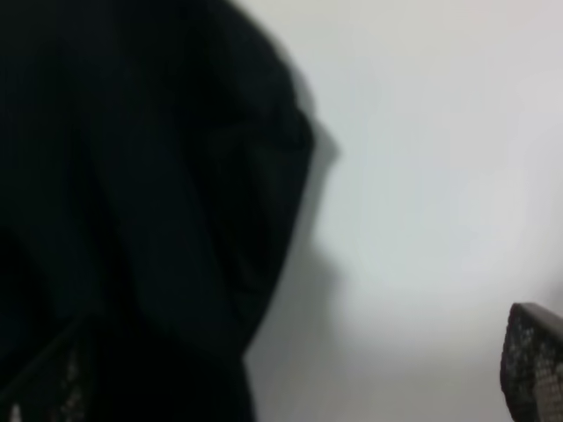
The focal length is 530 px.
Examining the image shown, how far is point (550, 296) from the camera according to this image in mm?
191

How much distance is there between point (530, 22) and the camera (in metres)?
0.179

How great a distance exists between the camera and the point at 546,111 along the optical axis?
7.22 inches

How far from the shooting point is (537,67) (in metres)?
0.181

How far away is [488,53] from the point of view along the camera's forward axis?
0.589ft

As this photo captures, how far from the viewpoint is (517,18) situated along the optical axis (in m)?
0.179
